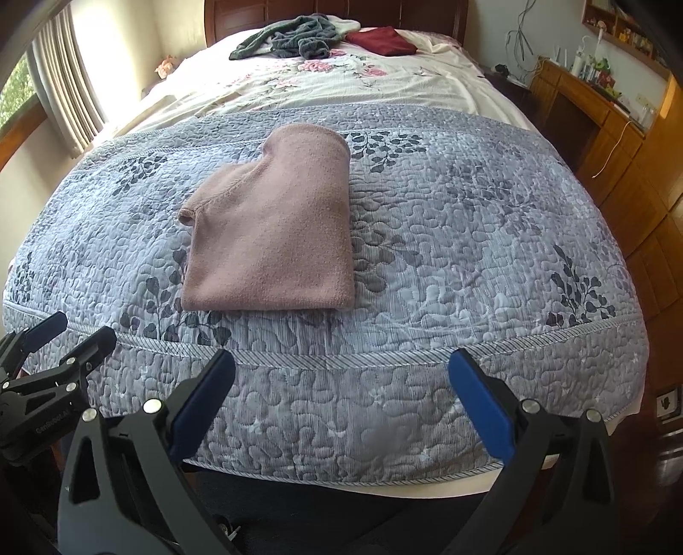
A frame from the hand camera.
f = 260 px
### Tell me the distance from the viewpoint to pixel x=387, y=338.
About 28.5 centimetres

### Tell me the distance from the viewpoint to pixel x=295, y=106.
About 61.2 centimetres

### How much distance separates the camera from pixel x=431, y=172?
About 40.7 centimetres

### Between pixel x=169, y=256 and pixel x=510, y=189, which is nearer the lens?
Pixel x=169, y=256

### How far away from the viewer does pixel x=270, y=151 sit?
About 36.9 centimetres

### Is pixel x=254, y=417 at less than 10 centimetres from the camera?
Nope

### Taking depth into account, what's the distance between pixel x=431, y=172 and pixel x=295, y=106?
About 46.4 centimetres

